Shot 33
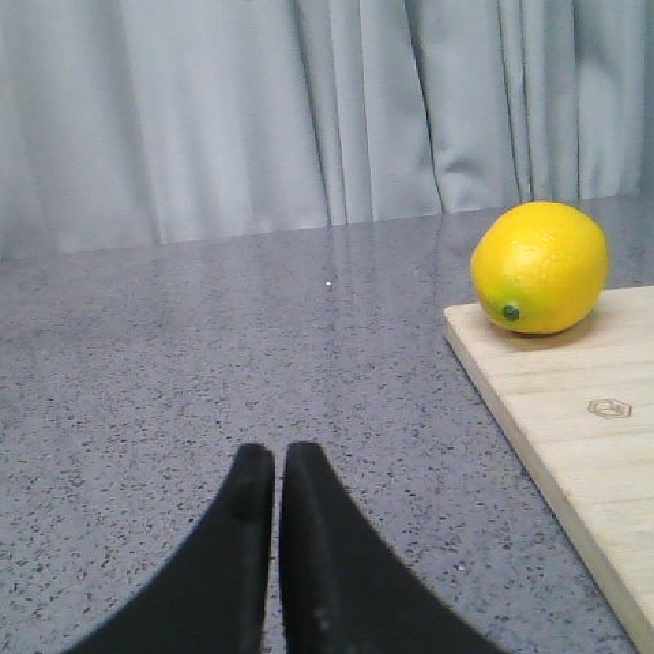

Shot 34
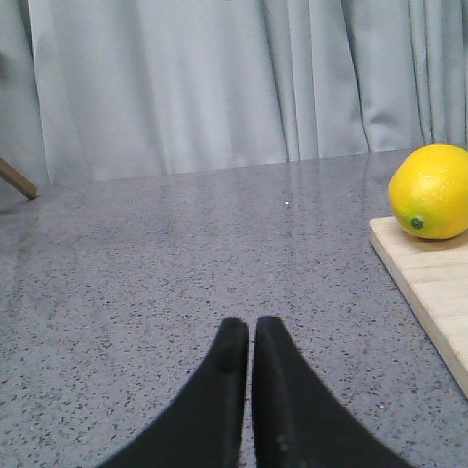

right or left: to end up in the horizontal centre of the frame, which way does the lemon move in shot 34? left
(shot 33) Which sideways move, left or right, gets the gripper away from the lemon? left
